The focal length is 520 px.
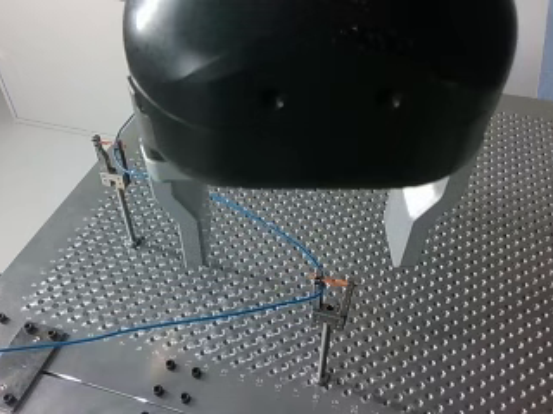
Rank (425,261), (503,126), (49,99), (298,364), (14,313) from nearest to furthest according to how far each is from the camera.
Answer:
(298,364) < (14,313) < (425,261) < (503,126) < (49,99)

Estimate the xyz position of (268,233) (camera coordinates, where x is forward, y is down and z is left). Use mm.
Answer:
(706, 36, 11)

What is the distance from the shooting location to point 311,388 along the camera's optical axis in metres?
0.54

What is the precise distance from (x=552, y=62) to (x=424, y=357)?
0.81 meters

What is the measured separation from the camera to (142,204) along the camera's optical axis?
2.441 feet

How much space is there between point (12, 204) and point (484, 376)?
64.62 inches

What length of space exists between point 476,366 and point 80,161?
1.68 metres

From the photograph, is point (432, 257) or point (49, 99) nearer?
point (432, 257)

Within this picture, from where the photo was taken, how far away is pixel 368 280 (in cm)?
65.0

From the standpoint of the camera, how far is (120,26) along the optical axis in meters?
1.64

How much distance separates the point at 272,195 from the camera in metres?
0.76

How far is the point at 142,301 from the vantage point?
0.62 m

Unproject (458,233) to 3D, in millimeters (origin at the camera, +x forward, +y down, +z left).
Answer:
(711, 36, -243)

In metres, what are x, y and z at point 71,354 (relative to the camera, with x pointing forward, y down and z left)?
(0.567, 0.162, 0.224)

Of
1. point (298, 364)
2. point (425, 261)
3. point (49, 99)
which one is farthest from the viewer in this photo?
point (49, 99)

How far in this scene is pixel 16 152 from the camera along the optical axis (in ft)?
6.40

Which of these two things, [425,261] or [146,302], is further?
[425,261]

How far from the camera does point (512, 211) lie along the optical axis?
74.5 centimetres

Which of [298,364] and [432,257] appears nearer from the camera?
[298,364]

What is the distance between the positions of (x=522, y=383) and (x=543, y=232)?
9.59 inches

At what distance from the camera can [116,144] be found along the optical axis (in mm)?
586

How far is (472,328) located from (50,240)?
1.762 feet

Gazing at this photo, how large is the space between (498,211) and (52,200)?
1479 mm
